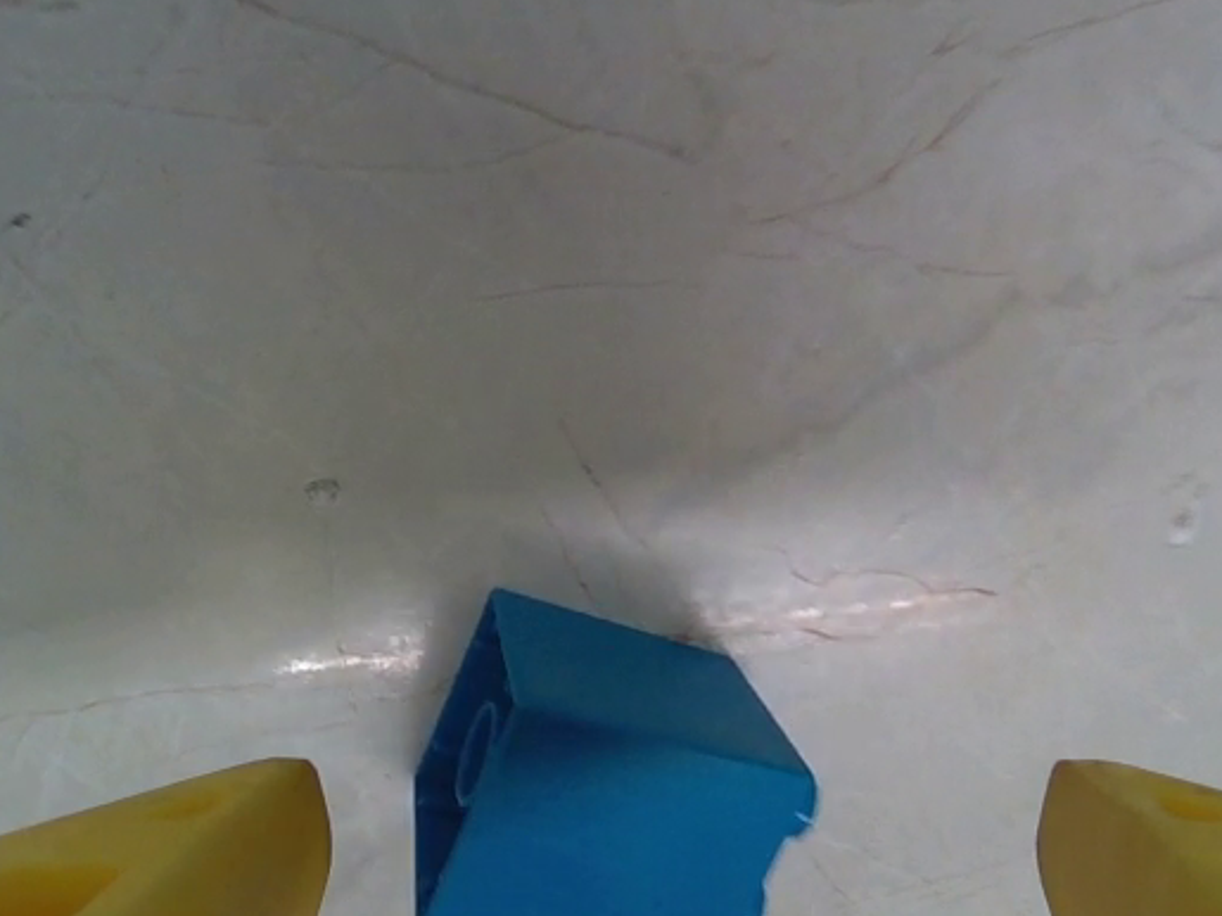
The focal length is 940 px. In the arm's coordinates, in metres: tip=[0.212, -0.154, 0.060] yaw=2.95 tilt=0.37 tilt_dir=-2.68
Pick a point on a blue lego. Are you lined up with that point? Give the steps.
Blue lego: at (613, 793)
Spot straight below the gripper: (653, 753)
Offset right in the picture ≈ -0.004 m
Offset up in the picture ≈ -0.004 m
Picture right, in the arm's axes = (cos(yaw), sin(yaw)) = (cos(2.95), sin(2.95)) = (-0.982, 0.190)
Picture up, in the arm's axes = (-sin(yaw), cos(yaw)) = (-0.190, -0.982)
Move = offset right * picture right + offset up * picture up = -0.004 * (-0.982, 0.190) + (-0.004) * (-0.190, -0.982) = (0.005, 0.003) m
New position = tip + move = (0.212, -0.154) + (0.005, 0.003) = (0.217, -0.151) m
Length of the move = sqrt(0.005^2 + 0.003^2) = 0.006 m
Lined up (within 0.02 m)? 0.006 < 0.02, so yes
